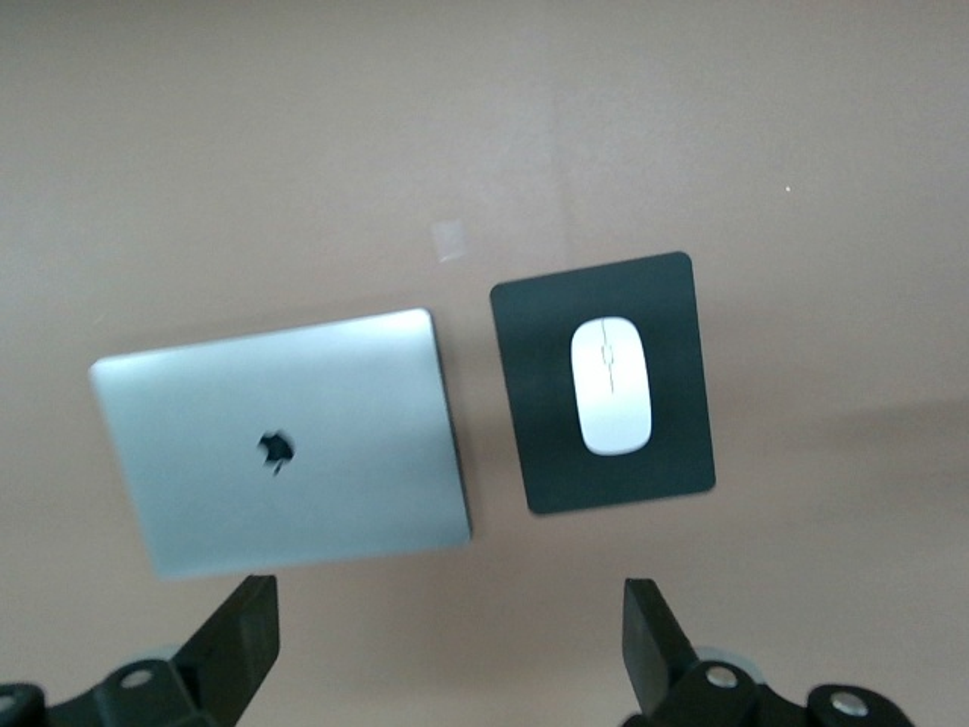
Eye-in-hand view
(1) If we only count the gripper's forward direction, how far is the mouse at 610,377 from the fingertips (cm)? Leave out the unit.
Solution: 32
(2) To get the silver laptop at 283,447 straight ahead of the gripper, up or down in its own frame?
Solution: down
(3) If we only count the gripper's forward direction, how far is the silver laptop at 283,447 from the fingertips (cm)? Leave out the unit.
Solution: 34
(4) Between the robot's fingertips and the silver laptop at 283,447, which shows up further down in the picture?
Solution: the robot's fingertips
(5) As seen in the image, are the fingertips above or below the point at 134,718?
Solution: above
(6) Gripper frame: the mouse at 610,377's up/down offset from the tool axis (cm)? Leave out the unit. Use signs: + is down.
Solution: -3
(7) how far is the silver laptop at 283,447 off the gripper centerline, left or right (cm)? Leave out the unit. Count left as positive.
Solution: 17
